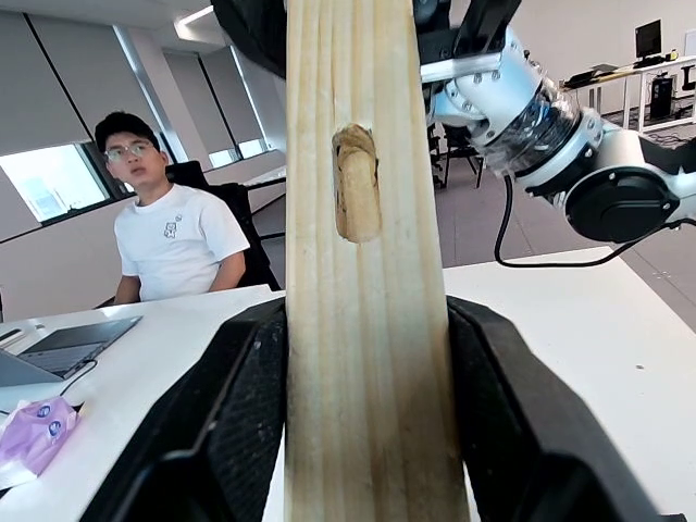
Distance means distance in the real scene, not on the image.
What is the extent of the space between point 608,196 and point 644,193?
23mm

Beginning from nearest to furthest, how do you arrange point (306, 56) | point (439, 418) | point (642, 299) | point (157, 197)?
point (439, 418), point (306, 56), point (642, 299), point (157, 197)

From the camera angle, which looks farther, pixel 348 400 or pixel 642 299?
pixel 642 299

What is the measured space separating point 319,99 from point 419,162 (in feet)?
0.120

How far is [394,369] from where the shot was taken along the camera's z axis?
3.04 inches

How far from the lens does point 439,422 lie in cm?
7.3

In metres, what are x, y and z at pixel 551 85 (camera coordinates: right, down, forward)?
(0.130, -0.134, 0.225)

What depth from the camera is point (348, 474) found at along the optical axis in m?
0.075

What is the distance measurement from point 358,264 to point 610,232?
0.861 ft

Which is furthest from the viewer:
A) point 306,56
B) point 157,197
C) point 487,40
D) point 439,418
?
point 157,197

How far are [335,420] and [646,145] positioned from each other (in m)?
0.299

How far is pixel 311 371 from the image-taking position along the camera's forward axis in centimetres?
8.0

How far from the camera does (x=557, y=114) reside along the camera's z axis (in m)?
0.226

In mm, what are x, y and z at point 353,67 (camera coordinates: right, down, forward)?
(-2, -64, 99)

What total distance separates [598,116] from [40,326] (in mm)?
1470

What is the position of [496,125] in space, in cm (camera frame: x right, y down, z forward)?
(9.4, -10.8, 22.8)

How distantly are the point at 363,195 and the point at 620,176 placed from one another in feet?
0.787

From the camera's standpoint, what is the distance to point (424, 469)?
7.2 centimetres

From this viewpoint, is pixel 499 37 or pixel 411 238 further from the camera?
pixel 499 37

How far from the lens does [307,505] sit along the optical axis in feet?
0.246

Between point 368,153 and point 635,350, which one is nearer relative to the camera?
point 368,153

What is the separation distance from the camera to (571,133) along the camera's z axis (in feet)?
0.761

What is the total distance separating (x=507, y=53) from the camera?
0.205 m
